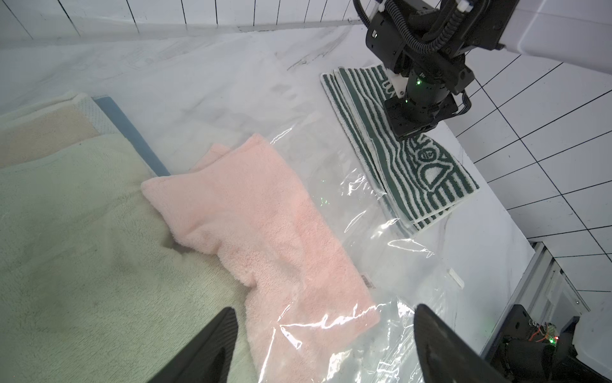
| the surface at <310, 136> range from camera | 39.3 centimetres |
| the surface at <446, 270> range from camera | 40.2 centimetres |
| the surface at <165, 70> range from camera | 33.8 centimetres |
| the surface at <506, 264> range from camera | 46.5 centimetres |
| the surface at <401, 346> range from camera | 32.4 centimetres |
| the surface at <523, 67> range from camera | 43.4 centimetres |
